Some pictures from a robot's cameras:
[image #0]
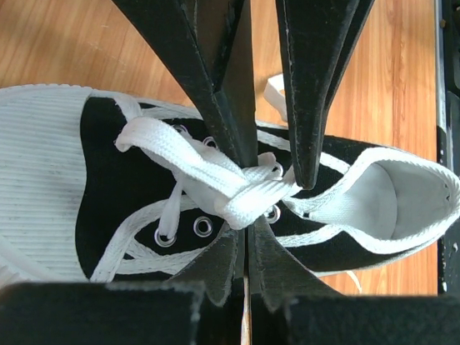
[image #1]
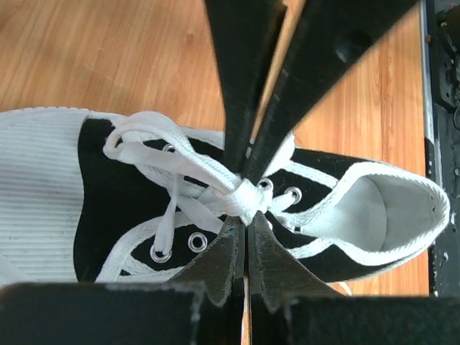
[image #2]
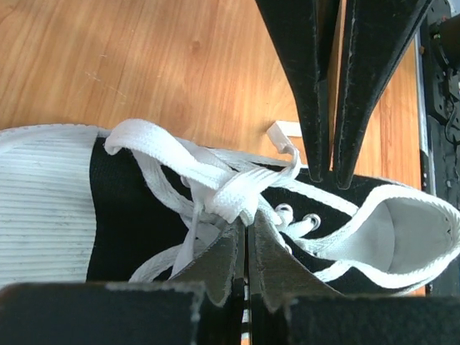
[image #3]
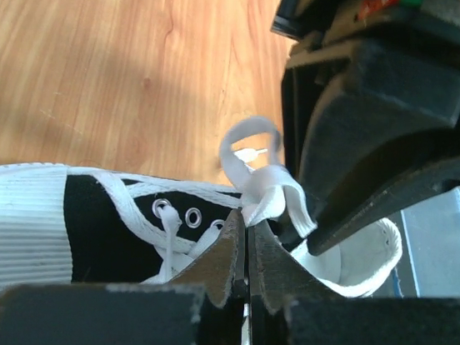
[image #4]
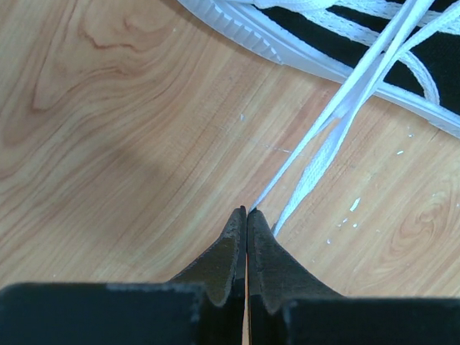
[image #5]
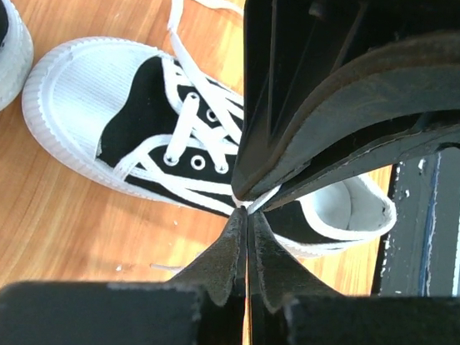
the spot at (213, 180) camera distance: 0.214 m
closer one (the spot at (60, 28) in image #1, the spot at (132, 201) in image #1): The spot at (132, 201) in image #1
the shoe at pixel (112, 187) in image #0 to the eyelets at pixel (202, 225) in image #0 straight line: 0.039 m
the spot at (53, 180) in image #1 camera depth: 0.138 m
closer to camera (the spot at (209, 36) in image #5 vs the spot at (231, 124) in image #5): The spot at (231, 124) in image #5
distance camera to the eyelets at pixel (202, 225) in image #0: 0.151 m
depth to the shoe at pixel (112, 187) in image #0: 0.143 m
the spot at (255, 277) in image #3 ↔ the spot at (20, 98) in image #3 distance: 0.151 m
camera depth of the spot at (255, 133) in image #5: 0.132 m
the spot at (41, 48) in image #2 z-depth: 0.171 m
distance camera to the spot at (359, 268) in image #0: 0.175 m
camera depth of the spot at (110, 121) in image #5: 0.207 m
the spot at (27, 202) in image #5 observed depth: 0.219 m
